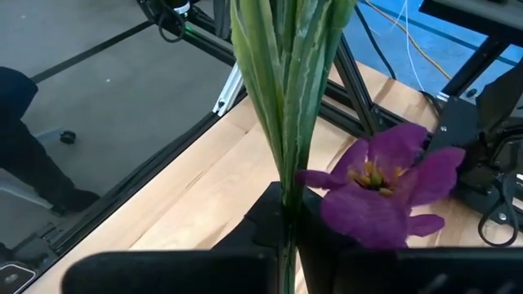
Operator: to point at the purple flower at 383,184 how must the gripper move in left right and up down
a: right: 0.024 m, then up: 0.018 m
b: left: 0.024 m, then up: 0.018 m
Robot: a
